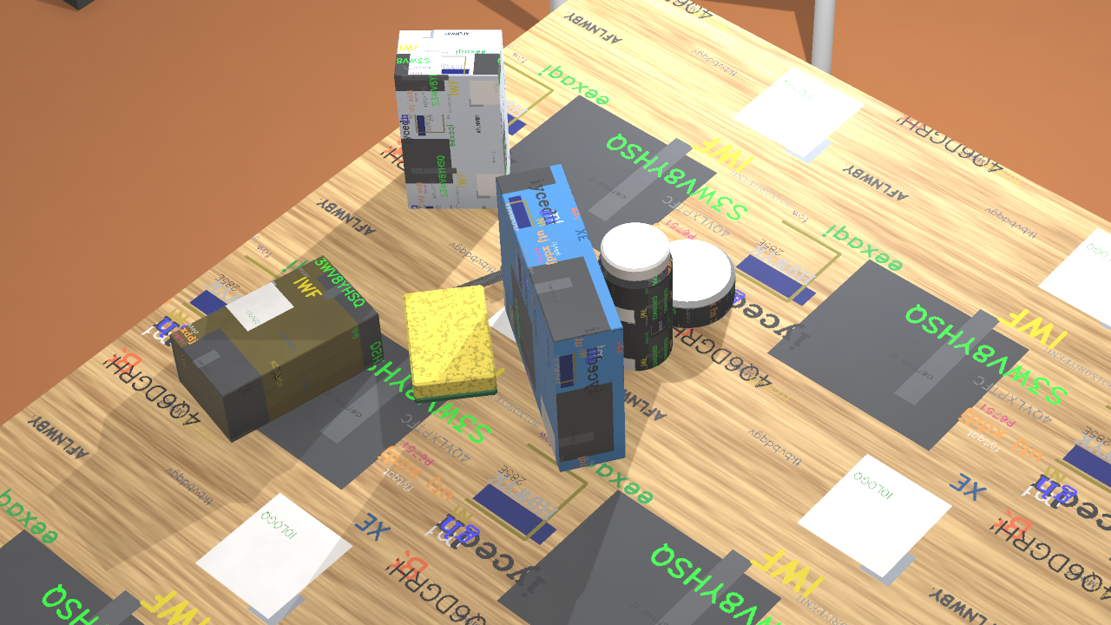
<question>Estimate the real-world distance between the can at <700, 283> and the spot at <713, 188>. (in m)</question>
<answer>0.16</answer>
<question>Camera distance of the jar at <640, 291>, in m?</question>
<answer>2.03</answer>
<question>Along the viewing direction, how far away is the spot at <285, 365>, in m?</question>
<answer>2.05</answer>
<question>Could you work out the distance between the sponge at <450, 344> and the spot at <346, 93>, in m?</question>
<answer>1.41</answer>
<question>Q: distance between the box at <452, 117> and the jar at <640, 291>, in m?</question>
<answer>0.27</answer>
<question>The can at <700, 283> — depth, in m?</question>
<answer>2.13</answer>
